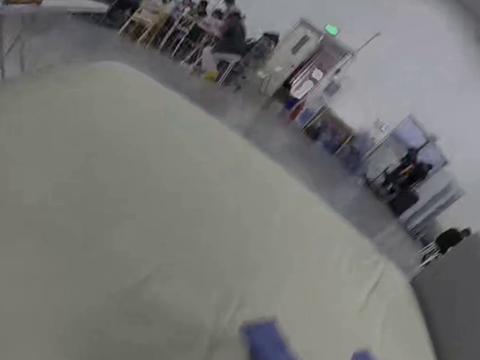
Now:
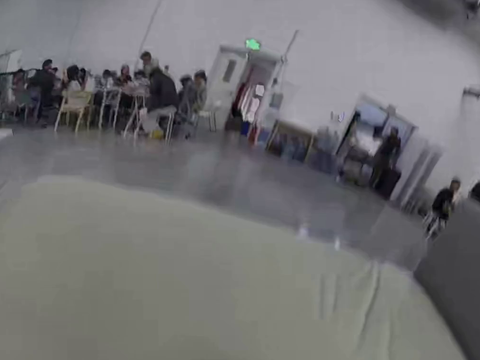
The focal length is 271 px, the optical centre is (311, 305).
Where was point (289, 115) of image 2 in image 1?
[338, 106]
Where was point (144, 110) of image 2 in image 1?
[209, 48]
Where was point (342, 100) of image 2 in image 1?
[391, 112]
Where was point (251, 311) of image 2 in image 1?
[280, 244]
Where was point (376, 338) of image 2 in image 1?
[372, 313]
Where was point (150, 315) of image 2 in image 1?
[197, 208]
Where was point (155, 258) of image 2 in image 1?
[207, 168]
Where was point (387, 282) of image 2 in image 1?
[387, 278]
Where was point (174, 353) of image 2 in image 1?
[212, 246]
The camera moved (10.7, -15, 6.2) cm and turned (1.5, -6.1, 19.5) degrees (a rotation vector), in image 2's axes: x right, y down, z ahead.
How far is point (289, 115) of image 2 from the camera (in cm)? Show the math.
Match in image 1: (338, 106)
Lens distortion: too large to triangulate
Estimated depth ≈ 517.9 cm
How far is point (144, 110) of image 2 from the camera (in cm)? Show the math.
Match in image 1: (209, 48)
Lens distortion: too large to triangulate
Estimated depth ≈ 293.6 cm
